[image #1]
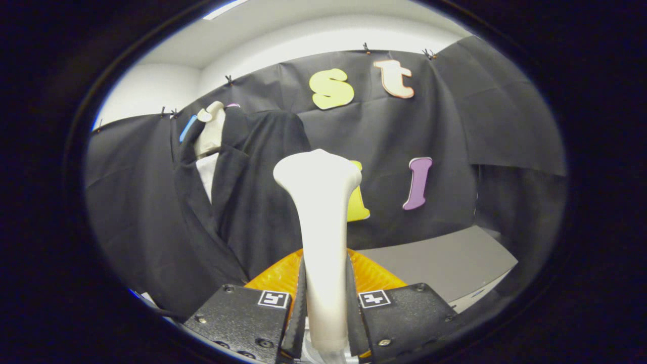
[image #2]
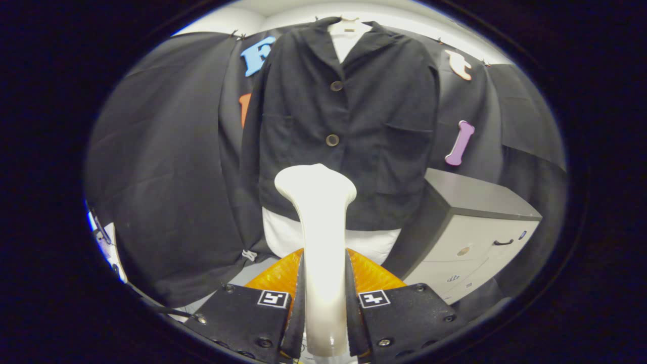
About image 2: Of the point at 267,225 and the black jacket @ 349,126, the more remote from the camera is the point at 267,225.
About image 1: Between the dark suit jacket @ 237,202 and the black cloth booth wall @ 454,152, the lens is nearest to the dark suit jacket.
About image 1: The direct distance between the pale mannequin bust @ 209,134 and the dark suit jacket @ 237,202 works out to 20.2 cm.
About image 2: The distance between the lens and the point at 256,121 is 32.3 cm.
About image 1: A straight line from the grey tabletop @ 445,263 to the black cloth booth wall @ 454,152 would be 61.4 cm long.
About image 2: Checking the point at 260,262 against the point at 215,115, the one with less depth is the point at 215,115.
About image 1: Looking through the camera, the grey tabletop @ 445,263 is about 33.8 cm away.
